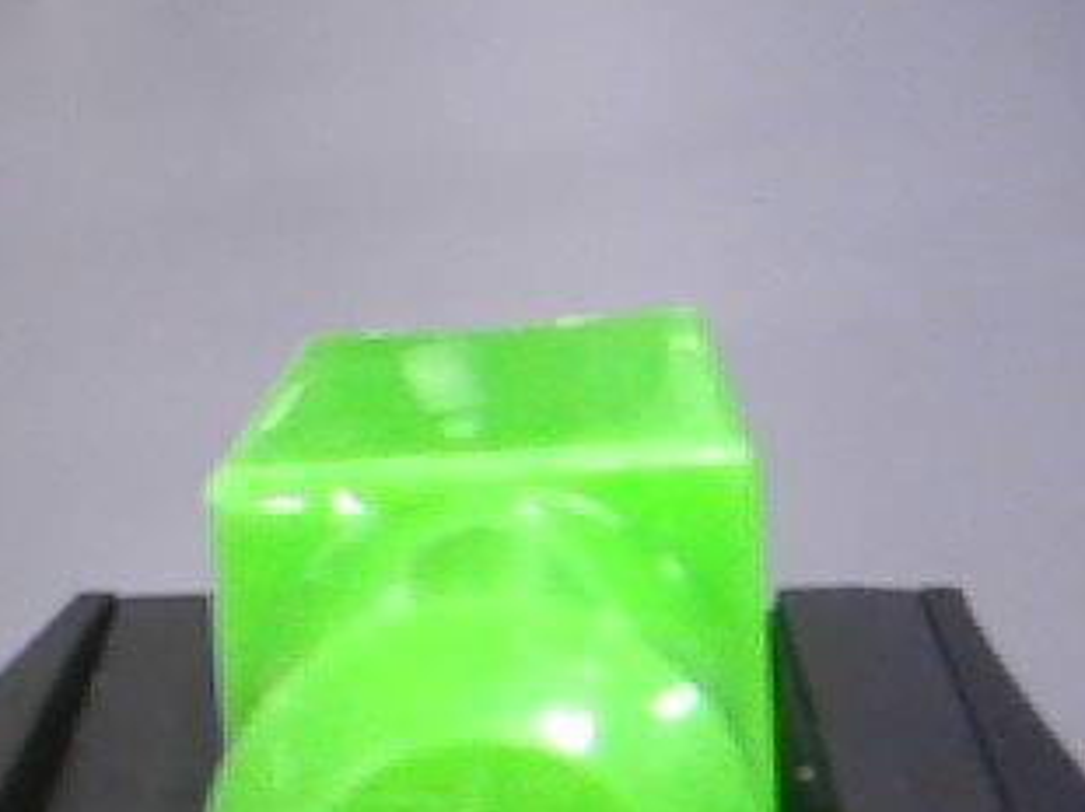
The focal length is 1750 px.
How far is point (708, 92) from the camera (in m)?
2.040
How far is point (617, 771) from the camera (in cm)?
8.3
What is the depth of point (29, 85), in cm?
201.0
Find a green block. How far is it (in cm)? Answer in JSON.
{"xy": [495, 806], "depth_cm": 8.2}
